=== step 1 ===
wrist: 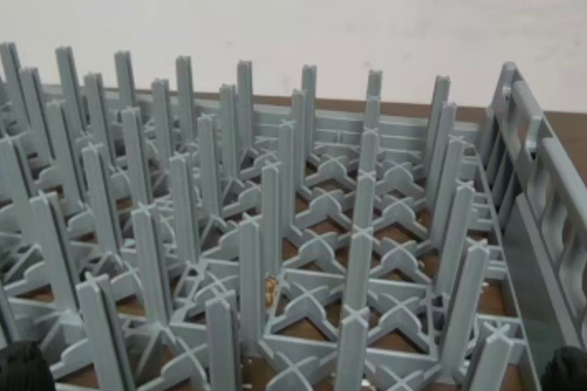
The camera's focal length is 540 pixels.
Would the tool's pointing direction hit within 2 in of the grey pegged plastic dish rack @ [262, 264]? No
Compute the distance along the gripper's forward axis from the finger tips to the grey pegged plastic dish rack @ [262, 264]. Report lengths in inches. About 5.9 in, forward only.
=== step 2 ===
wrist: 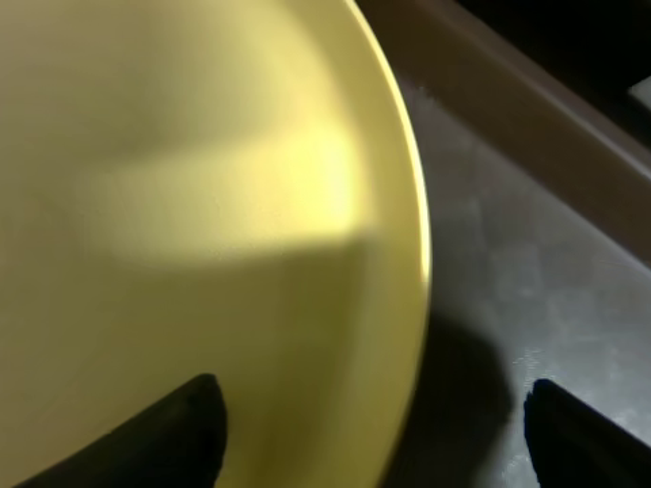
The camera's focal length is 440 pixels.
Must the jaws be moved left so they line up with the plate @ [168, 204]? Yes
